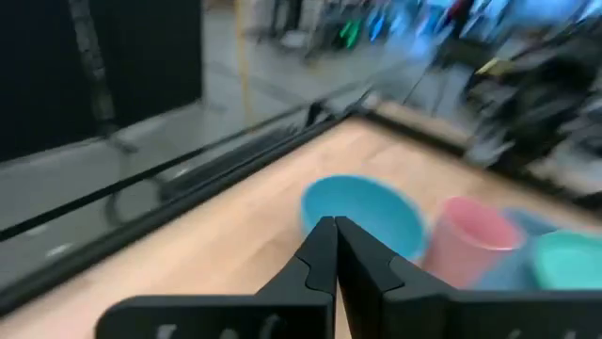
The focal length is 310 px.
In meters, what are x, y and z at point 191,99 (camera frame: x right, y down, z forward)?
(-0.966, -0.634, 2.619)

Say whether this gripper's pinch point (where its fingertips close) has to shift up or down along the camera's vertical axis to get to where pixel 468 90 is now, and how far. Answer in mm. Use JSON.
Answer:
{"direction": "up", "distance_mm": 143}

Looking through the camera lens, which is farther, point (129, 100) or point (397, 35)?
point (397, 35)

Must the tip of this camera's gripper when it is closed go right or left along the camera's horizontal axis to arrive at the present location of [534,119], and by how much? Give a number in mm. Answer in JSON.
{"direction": "right", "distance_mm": 285}

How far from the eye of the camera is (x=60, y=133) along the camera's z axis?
5.938 feet

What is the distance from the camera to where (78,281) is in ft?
1.023

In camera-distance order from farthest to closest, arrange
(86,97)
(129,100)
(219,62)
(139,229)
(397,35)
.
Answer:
(397,35) → (219,62) → (129,100) → (86,97) → (139,229)

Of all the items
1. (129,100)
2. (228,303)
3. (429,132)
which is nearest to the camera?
(228,303)

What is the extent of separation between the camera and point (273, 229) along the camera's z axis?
416mm

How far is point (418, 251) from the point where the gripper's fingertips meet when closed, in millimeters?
256

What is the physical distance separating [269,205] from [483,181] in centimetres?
44.9

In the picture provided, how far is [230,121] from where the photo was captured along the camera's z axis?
260.2cm

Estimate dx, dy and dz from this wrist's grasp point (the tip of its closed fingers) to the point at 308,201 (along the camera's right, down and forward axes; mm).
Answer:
(-3, 16, 265)

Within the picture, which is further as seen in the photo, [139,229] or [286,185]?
[286,185]

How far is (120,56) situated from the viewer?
6.333 feet

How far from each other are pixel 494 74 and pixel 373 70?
4303 millimetres

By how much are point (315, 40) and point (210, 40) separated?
5.185 ft

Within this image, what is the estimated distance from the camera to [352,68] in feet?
14.262

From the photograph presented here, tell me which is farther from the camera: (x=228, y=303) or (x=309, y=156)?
(x=309, y=156)

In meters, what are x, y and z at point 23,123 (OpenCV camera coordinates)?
(-1.519, -0.266, 1.632)

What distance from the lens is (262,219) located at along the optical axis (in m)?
0.428

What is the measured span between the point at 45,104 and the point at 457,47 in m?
2.079

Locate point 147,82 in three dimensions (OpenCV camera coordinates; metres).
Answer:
(-1.128, -0.653, 2.183)

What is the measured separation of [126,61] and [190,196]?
2.002 m

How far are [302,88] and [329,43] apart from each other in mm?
1778

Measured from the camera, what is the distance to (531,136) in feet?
1.294

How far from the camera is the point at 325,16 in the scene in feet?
14.808
